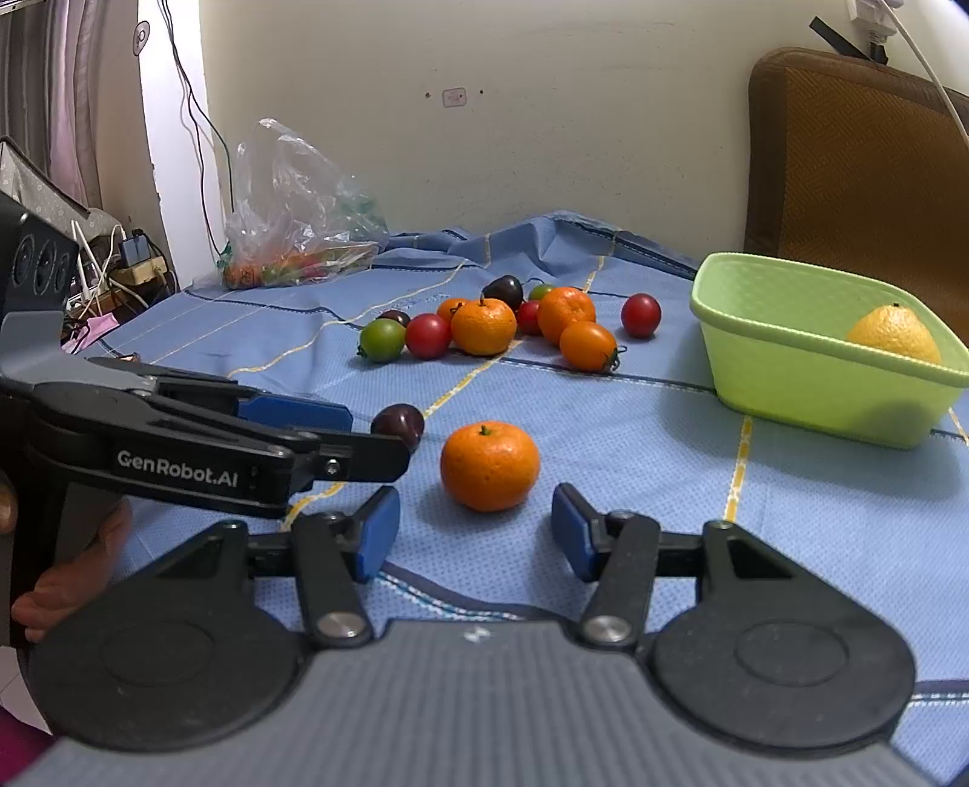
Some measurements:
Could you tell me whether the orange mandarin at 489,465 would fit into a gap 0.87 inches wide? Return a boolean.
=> false
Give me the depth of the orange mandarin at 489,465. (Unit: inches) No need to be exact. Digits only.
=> 6
